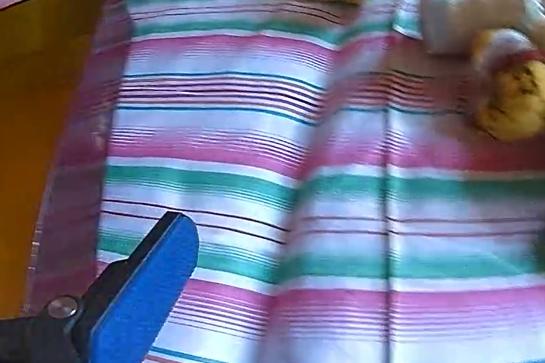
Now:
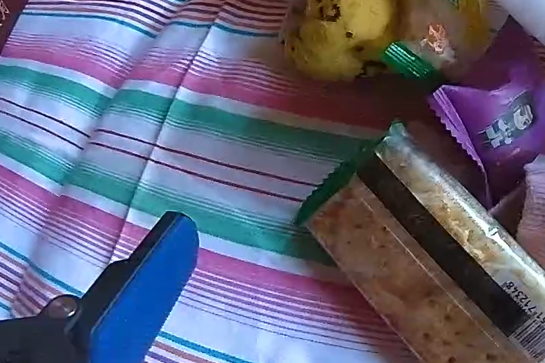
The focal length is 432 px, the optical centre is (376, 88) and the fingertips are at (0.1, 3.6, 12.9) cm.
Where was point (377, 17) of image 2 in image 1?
out of view
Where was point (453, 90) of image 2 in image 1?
out of view
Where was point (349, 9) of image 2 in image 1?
[541, 83]
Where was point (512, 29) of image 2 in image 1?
out of view
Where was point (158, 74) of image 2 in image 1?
[356, 158]
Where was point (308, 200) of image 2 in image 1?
[542, 230]
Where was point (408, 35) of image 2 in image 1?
out of view
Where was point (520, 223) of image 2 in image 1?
out of view
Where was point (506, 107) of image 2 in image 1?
out of view
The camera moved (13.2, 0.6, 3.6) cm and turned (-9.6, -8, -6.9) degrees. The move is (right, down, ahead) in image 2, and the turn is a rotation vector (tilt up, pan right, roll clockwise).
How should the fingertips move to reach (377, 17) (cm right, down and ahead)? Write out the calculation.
Same point in image 1: out of view, so can't triangulate
Depth: about 17.2 cm
Right of the camera = (x - centre x) * depth / focal length = (377 - 376) * 17.2 / 432 = 0.0 cm
Down from the camera = (y - centre y) * depth / focal length = (17 - 88) * 17.2 / 432 = -2.8 cm
Offset = (right, down, depth) - fingertips = (0.0, -2.8, 17.2) - (0.1, 3.6, 12.9) = (-0.1, -6.4, 4.3) cm
If I closed now, would that point be between the fingertips? no
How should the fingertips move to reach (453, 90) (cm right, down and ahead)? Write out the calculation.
Same point in image 1: out of view, so can't triangulate
Depth: about 15.0 cm
Right of the camera = (x - centre x) * depth / focal length = (453 - 376) * 15.0 / 432 = 2.7 cm
Down from the camera = (y - centre y) * depth / focal length = (90 - 88) * 15.0 / 432 = 0.1 cm
Offset = (right, down, depth) - fingertips = (2.7, 0.1, 15.0) - (0.1, 3.6, 12.9) = (2.6, -3.5, 2.1) cm
If I closed now, would that point be between the fingertips? no
